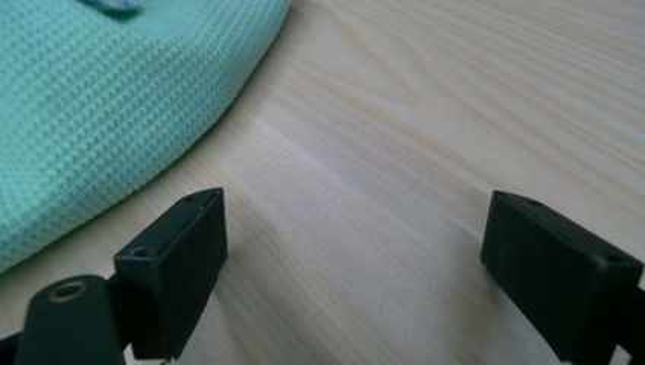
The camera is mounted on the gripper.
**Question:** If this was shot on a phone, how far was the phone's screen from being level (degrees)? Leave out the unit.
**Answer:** 28

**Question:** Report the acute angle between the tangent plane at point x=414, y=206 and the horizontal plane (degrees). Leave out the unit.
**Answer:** 0

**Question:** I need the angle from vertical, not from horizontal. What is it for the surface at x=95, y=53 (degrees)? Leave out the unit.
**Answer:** 59

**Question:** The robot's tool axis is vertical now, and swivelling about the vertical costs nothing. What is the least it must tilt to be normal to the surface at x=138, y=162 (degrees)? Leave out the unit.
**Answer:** 58

